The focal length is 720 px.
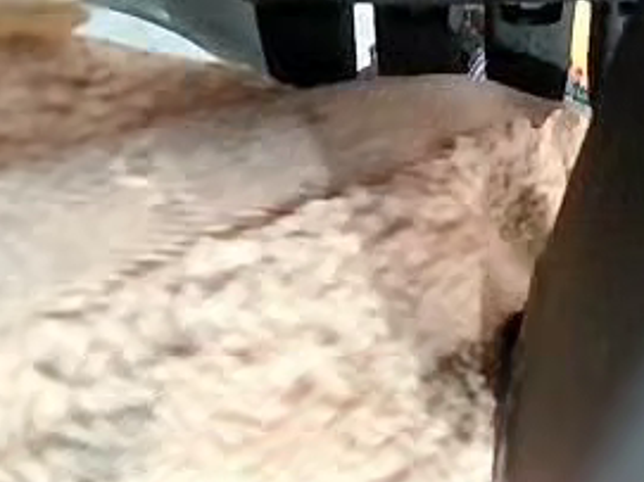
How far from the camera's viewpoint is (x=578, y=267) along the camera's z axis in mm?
66

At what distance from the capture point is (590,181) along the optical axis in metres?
0.06

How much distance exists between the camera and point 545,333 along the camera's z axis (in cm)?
7.4

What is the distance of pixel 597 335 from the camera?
0.211ft

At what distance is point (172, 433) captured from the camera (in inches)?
3.26

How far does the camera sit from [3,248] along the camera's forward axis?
87 millimetres

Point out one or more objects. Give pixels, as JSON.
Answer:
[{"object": "cloth", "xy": [10, 404]}]

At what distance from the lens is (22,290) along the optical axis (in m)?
0.08

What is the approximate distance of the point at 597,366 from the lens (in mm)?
65
